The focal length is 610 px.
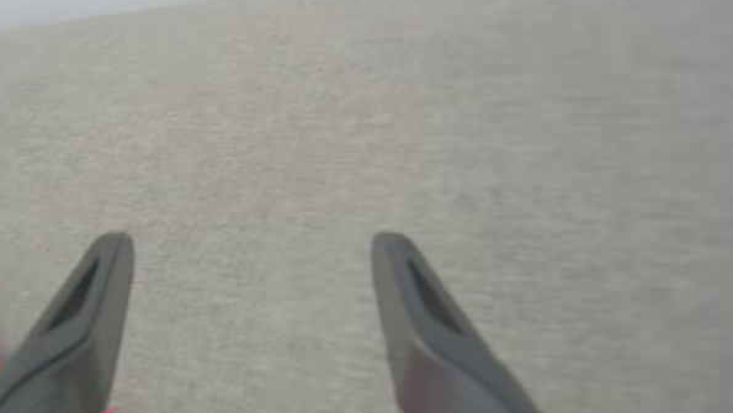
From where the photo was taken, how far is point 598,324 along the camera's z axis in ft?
0.65

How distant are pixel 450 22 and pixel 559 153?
0.11 m

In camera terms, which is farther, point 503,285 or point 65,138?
point 65,138

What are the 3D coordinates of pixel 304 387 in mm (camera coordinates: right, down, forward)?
(-20, 59, 196)

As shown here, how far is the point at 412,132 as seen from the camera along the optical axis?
270 millimetres

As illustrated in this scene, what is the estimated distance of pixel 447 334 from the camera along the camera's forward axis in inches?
3.34

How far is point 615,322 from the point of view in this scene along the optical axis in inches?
7.78

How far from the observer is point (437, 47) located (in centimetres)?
31.3

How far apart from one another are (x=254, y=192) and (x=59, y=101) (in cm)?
17.7

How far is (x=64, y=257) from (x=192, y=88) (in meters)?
0.12

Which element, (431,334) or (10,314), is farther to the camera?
(10,314)

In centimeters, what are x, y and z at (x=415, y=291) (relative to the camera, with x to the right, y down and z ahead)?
(0.7, 1.2, 9.2)

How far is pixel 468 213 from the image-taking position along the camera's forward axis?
0.23 metres

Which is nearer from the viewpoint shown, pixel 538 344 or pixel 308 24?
pixel 538 344

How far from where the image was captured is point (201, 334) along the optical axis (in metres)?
0.21

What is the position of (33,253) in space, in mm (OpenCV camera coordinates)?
(-156, 22, 259)

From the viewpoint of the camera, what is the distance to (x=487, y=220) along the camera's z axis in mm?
231

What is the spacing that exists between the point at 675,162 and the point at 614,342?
79 mm

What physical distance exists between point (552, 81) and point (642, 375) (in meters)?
0.14

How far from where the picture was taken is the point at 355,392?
193 mm

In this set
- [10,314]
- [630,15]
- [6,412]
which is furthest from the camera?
[630,15]

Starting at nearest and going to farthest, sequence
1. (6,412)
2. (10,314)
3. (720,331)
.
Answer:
(6,412), (720,331), (10,314)

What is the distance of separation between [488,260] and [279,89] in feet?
0.49
